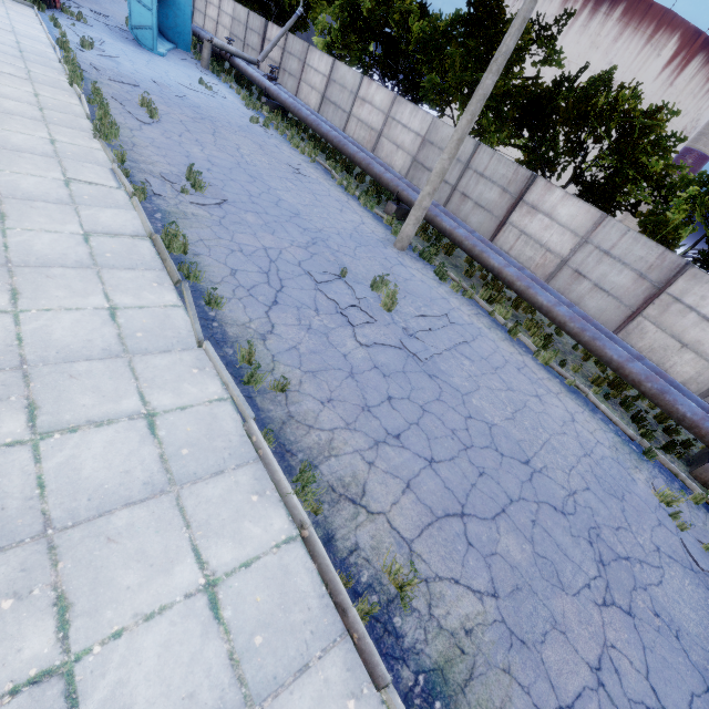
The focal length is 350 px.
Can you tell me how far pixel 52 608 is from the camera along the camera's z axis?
8.94 ft

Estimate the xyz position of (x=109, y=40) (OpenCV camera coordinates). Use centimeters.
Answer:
(-1194, -1528, 1725)

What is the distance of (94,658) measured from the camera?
2.63m

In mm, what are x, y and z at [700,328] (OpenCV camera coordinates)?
(10162, -764, 10406)

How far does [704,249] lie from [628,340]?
176 inches

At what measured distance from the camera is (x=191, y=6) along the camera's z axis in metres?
22.4

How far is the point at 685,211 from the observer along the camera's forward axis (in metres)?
12.8

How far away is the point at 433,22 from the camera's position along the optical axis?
2069 cm

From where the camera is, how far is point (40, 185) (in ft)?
21.5

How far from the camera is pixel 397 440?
554cm

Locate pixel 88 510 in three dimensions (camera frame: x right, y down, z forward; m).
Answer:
(-2.46, 1.43, 3.27)

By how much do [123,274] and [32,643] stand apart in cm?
485

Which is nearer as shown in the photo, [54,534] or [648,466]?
[54,534]

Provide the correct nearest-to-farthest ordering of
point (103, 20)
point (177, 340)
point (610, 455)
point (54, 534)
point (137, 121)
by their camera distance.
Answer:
1. point (54, 534)
2. point (177, 340)
3. point (610, 455)
4. point (137, 121)
5. point (103, 20)

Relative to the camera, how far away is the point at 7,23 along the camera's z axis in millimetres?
12523

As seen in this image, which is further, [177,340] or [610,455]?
[610,455]

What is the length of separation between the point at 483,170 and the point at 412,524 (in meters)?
14.7

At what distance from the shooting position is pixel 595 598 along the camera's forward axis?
4887mm

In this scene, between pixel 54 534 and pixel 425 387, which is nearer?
pixel 54 534

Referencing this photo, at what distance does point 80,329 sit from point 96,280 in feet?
3.74

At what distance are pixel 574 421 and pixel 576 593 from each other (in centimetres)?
448

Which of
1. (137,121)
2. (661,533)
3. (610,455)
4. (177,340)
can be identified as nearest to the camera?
(177,340)

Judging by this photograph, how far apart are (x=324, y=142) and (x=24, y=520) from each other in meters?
20.6
